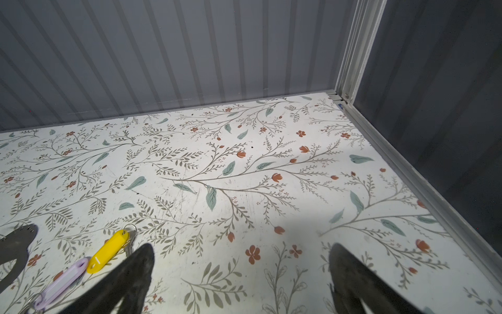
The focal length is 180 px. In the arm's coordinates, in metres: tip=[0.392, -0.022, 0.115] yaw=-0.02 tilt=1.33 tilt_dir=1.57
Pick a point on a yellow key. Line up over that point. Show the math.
Yellow key: pixel (114, 244)
Where the gripper would land: (252, 305)
Error right in the image ~ -0.162 m
Error up in the image ~ 0.053 m
Image right, in the arm's axes = (cos(yaw), sin(yaw)) = (cos(-0.02), sin(-0.02)) = (1.000, -0.020)
Image up, in the arm's axes = (-sin(yaw), cos(yaw)) = (0.020, 1.000)
Move = error right * image right + error up * image up = -0.162 * (1.000, -0.020) + 0.053 * (0.020, 1.000) = (-0.161, 0.056) m
Target = tip + move = (0.392, -0.022) + (-0.161, 0.056) = (0.231, 0.034) m
Distance to move = sqrt((-0.161)**2 + 0.056**2) = 0.170 m
Lined up before moving (within 0.02 m)? 0.170 >= 0.02, so no
